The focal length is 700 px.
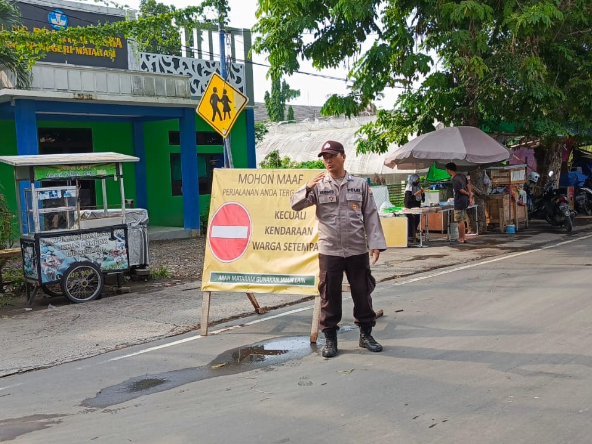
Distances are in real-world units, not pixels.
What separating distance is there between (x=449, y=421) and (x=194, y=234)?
1514cm

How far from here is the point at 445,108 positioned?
55.2 ft

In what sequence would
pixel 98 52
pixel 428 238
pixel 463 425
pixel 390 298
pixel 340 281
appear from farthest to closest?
pixel 98 52 → pixel 428 238 → pixel 390 298 → pixel 340 281 → pixel 463 425

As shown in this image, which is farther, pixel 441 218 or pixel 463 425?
pixel 441 218

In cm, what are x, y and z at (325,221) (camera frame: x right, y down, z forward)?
(26, -1, 627)

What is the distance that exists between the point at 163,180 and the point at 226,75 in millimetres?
4409

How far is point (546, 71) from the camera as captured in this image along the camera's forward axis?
49.6 ft

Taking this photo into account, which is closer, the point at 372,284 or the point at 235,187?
the point at 372,284

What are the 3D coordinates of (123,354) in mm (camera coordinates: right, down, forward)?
(-1731, 1325, 7061)

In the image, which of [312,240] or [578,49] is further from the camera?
[578,49]

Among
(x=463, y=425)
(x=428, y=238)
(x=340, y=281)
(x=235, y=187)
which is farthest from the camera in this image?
(x=428, y=238)

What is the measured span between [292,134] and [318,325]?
33.8m

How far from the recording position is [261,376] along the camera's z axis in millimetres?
5722

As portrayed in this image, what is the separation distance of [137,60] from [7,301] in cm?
1080

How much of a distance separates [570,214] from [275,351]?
13215 mm

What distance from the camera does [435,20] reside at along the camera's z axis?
49.9 feet

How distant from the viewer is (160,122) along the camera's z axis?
21.2m

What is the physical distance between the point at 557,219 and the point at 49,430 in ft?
49.9

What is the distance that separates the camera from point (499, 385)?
5048 millimetres

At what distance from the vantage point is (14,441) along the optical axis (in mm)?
4585

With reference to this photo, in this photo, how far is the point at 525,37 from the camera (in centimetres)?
1539

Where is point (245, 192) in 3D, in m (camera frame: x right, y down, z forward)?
(-0.55, -0.32, 7.56)

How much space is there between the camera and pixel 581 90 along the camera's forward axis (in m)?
17.0
